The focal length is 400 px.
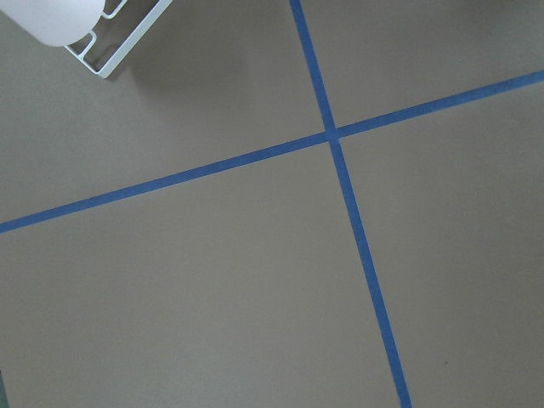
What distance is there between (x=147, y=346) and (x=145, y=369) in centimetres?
2.3

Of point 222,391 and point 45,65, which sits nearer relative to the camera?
point 222,391

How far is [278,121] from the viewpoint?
38.2 centimetres

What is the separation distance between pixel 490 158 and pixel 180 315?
32.7 cm

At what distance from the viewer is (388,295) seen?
0.367 meters

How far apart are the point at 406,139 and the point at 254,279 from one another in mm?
195

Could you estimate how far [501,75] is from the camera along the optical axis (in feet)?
1.167

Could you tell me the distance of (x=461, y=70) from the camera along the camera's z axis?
1.182ft

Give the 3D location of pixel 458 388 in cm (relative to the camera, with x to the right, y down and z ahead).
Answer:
(16.9, 16.6, 35.8)

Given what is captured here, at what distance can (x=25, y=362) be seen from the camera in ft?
1.358

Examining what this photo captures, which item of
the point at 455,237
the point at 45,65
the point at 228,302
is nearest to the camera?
the point at 455,237

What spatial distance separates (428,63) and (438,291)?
8.25 inches

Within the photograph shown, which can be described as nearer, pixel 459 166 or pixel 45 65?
pixel 459 166

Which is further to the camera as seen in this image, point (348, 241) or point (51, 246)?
point (51, 246)

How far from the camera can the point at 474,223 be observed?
1.173ft

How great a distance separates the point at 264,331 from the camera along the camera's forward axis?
0.382 meters

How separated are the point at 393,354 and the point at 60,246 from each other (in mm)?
349

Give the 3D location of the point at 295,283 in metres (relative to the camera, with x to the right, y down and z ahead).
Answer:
(0.022, 0.074, 0.378)

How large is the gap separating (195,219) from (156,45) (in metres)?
0.180

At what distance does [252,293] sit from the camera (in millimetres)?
384

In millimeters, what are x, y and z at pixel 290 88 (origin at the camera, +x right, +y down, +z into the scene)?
(17, -113, 381)

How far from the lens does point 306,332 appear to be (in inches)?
14.82

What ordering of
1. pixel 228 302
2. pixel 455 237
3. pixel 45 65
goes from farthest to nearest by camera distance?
pixel 45 65
pixel 228 302
pixel 455 237
